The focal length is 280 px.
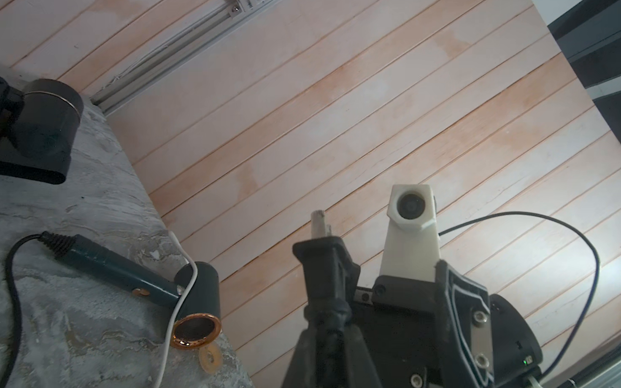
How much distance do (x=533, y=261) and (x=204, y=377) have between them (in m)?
0.682

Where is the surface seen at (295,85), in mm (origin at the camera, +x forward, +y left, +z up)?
(620, 31, 225)

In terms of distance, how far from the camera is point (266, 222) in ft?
2.095

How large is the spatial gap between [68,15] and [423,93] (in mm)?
639

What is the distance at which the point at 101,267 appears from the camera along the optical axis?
377 millimetres

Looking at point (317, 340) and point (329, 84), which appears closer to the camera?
point (317, 340)

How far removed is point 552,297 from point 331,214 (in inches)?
20.27

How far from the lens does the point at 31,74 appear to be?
0.489 meters

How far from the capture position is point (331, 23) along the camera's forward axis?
60.8 cm

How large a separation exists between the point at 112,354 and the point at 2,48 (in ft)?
1.426

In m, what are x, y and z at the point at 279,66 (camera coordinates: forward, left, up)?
(0.619, 0.067, 0.265)

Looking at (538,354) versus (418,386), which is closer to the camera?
(418,386)

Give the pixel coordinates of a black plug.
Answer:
(323, 266)

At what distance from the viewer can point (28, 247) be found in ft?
1.124

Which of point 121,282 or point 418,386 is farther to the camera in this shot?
point 121,282

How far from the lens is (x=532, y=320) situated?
0.599 meters

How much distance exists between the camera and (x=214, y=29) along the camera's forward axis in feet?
1.941

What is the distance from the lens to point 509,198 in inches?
23.75
